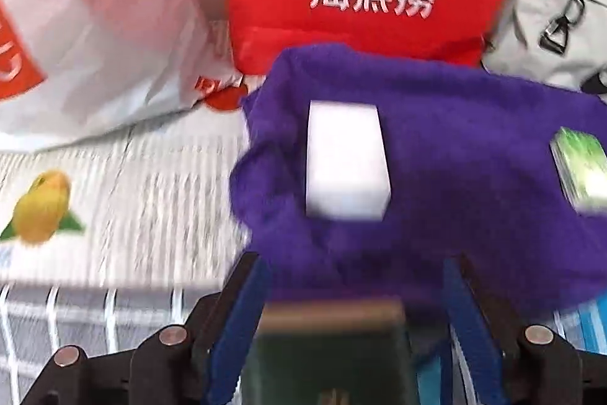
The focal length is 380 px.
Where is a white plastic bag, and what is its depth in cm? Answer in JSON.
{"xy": [586, 22], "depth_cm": 30.7}
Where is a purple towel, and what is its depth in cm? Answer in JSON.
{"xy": [473, 176], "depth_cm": 29.5}
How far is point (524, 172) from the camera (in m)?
0.31
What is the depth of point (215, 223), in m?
0.25
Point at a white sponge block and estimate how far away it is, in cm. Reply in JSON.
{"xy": [346, 151], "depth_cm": 24.9}
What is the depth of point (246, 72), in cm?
33.2
